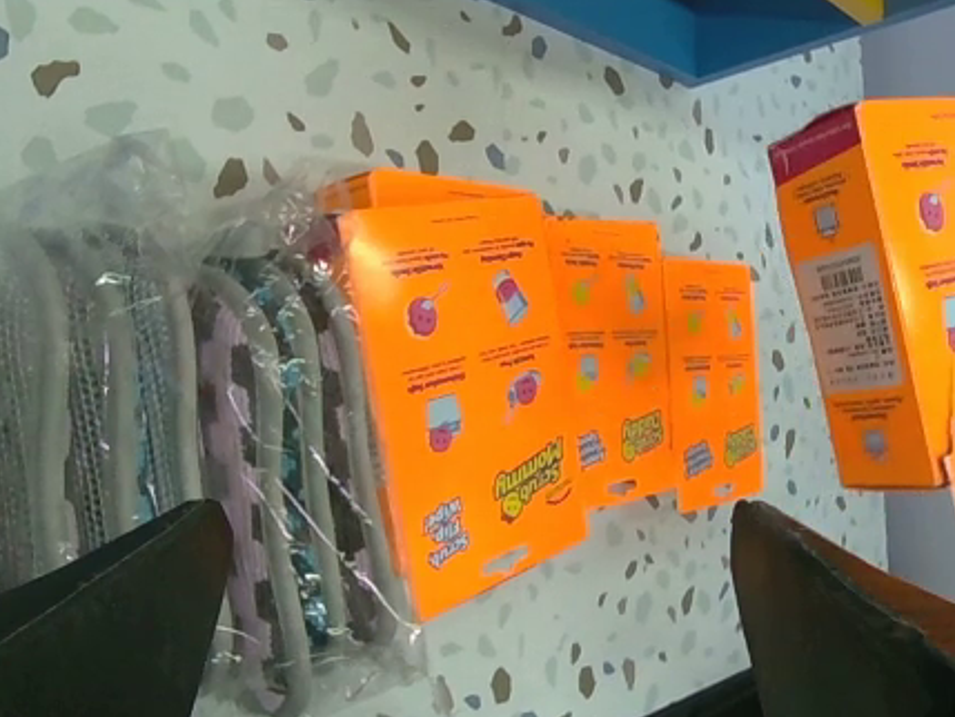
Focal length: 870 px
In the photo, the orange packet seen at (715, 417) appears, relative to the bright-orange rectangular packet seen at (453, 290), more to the right.
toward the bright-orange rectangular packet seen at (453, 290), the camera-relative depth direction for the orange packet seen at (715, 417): closer
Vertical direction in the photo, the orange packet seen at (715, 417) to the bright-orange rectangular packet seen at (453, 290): up.
